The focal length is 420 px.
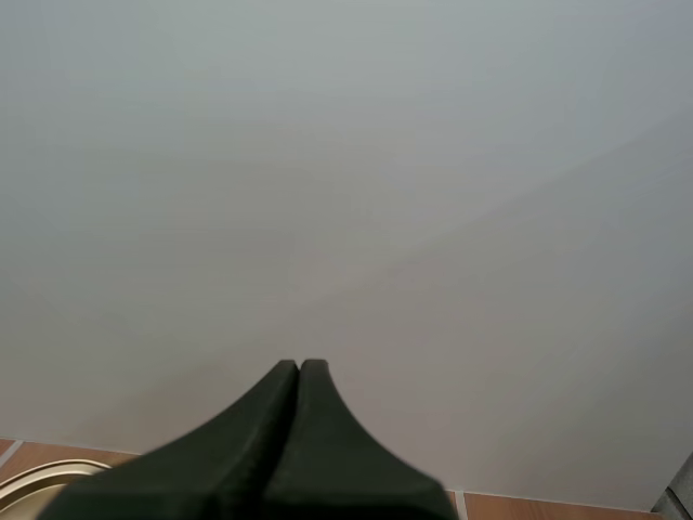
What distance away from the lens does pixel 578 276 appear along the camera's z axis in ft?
1.306

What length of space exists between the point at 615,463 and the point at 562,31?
50.3cm

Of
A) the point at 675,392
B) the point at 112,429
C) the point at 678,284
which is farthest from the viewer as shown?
the point at 112,429

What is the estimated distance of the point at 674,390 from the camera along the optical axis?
45.9cm

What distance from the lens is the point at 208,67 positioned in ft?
1.091

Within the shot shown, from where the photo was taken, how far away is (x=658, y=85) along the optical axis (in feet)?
1.035

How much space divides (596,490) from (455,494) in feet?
0.599

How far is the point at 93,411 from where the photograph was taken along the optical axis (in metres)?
0.545

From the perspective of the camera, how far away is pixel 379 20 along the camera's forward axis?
30.8 centimetres

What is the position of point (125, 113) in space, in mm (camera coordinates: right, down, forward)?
(-191, -129, 355)

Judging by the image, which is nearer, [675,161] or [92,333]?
[675,161]

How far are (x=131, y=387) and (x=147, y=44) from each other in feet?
1.293

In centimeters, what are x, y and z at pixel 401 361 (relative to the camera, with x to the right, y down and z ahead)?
(5.7, 10.7, 46.5)

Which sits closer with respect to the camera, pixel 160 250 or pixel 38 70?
pixel 38 70

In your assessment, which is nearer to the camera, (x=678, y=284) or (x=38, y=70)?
(x=38, y=70)

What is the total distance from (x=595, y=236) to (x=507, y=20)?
0.661ft

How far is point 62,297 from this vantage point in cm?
45.7

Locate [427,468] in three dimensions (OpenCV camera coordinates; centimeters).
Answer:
(10.2, 26.9, 55.0)

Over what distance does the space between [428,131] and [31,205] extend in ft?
1.255

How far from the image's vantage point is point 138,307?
45.6cm

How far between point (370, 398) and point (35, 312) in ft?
1.299

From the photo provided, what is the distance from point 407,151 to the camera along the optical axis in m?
0.352

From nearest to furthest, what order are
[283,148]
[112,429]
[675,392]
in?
1. [283,148]
2. [675,392]
3. [112,429]
